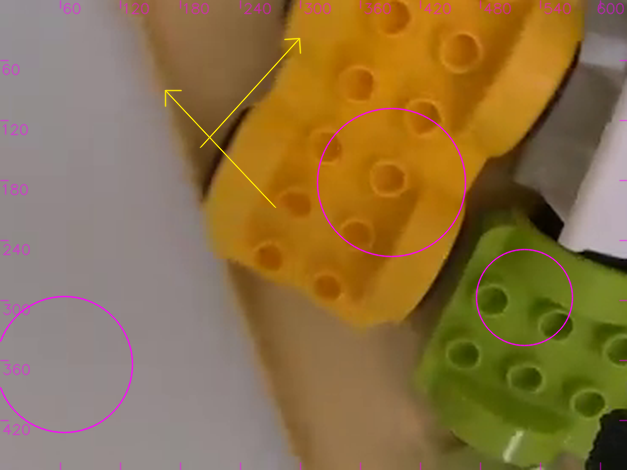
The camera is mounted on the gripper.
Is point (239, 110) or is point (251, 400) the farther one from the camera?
point (251, 400)

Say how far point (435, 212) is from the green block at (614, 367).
about 5.6 cm

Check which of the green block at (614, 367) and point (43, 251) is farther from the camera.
point (43, 251)

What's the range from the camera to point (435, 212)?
about 15.4 cm

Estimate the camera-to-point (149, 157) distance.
about 19.3 cm

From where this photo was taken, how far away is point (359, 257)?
about 16.2 cm

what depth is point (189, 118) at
about 18.5 cm

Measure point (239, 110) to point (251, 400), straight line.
about 9.6 cm

